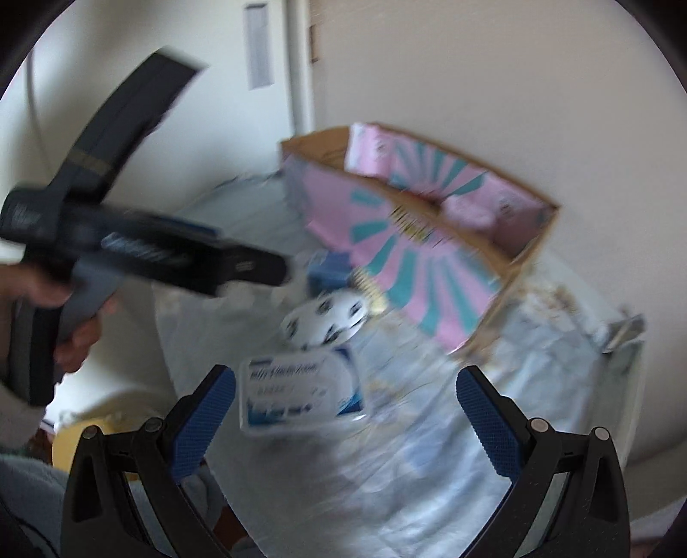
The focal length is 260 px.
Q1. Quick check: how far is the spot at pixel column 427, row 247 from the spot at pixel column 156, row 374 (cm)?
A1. 82.8 cm

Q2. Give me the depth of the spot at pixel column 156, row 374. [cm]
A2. 63.2 cm

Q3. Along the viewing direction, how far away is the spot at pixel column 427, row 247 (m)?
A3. 0.184 m

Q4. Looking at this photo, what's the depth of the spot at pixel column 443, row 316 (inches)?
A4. 7.9 in

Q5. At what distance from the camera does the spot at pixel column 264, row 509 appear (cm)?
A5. 12.7 cm

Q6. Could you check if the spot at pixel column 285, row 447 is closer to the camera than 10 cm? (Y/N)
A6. N

